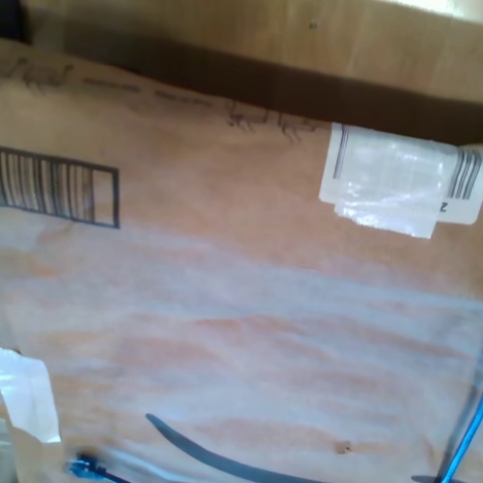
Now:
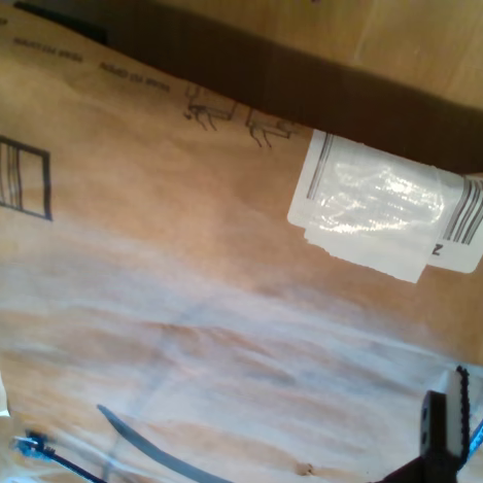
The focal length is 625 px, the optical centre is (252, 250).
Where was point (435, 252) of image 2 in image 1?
[442, 210]
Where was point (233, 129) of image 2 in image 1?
[268, 129]
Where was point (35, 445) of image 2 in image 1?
[87, 466]
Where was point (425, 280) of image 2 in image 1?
[437, 235]
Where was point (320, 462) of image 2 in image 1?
[357, 437]
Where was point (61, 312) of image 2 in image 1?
[115, 323]
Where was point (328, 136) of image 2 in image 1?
[344, 126]
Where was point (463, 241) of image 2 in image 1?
[464, 197]
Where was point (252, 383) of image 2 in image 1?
[291, 365]
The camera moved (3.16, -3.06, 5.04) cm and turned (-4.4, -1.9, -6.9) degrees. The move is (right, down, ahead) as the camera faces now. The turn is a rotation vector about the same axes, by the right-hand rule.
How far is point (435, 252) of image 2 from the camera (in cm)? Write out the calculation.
Same point in image 1: (442, 210)
Lens distortion: small
Corrected for the turn = (442, 210) rotated by (4.4, 1.9, 6.9) degrees = (473, 186)
Parallax in y = 186 − 252 = -66 px
Pixels from centre = 186 − 250 = -64 px
Depth = (focal length × move down − pixels from centre × move ahead) / parallax = (625 × (-3.06) − (-64) × 5.04) / (-66) = (-1912.5 − (-322.56)) / (-66) = -1589.94 / (-66) = 24.1 cm
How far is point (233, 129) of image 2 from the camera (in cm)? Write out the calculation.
Same point in image 1: (268, 129)
Lens distortion: small
Corrected for the turn = (268, 129) rotated by (4.4, 1.9, 6.9) degrees = (307, 82)
Parallax in x = 307 − 233 = 74 px
Pixels from centre = 307 − 252 = 55 px
Depth = (focal length × move right − pixels from centre × move ahead) / parallax = (625 × 3.16 − 55 × 5.04) / 74 = (1975 − 277.2) / 74 = 1697.8 / 74 = 22.9 cm
